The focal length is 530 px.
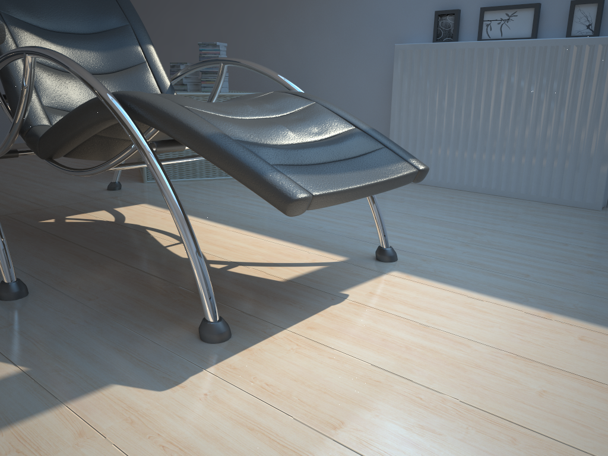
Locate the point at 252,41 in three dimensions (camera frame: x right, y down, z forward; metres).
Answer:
(-0.38, -1.39, 3.95)

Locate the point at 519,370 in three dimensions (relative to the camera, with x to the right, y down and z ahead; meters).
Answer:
(0.45, 0.30, 1.11)

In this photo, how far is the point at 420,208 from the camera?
2534 millimetres

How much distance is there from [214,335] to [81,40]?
1.53 meters

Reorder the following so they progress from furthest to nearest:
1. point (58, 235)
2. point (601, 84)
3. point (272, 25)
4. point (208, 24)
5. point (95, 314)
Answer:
1. point (208, 24)
2. point (272, 25)
3. point (601, 84)
4. point (58, 235)
5. point (95, 314)

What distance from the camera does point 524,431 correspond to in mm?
918

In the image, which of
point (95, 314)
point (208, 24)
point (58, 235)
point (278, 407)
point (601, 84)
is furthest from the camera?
point (208, 24)

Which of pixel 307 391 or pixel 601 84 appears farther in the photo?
pixel 601 84

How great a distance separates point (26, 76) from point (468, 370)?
1.48 meters

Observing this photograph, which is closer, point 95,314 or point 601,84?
point 95,314

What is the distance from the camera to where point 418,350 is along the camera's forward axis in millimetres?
1191

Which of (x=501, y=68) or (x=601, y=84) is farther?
(x=501, y=68)

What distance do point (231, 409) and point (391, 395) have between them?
1.01ft

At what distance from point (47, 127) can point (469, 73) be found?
2.09 metres

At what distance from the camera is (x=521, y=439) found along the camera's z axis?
2.94 feet

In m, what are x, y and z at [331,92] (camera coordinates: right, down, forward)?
(0.19, -0.92, 3.57)

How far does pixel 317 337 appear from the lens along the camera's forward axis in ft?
4.07

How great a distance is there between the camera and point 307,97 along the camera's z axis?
1.76 metres

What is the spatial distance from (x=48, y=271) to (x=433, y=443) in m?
1.29

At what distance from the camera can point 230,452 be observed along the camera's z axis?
854 mm

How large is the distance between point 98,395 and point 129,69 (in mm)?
1590

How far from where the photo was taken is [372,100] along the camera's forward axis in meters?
3.38

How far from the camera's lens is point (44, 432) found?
0.90m
